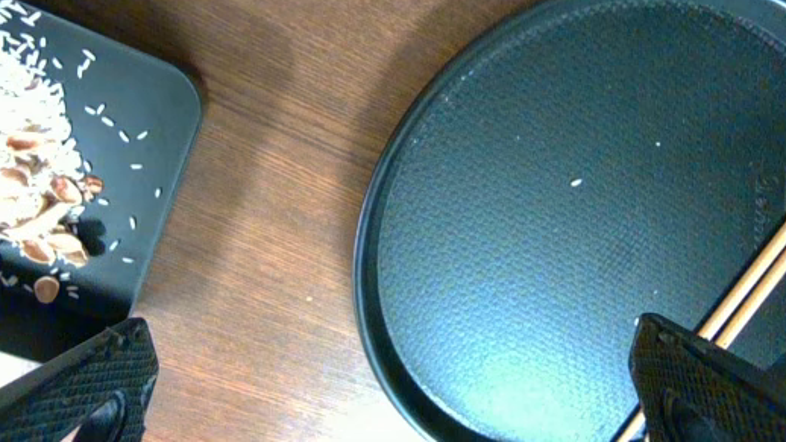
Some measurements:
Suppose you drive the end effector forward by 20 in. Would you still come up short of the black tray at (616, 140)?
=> No
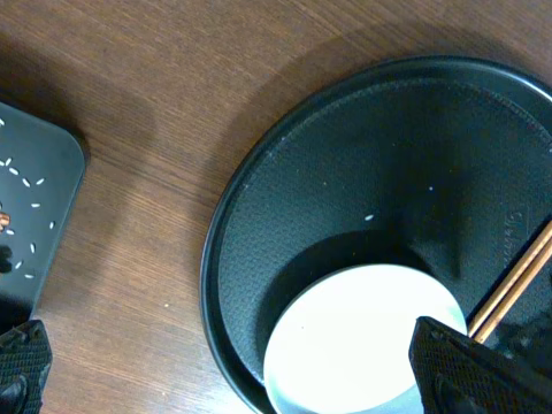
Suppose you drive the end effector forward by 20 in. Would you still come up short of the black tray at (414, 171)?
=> No
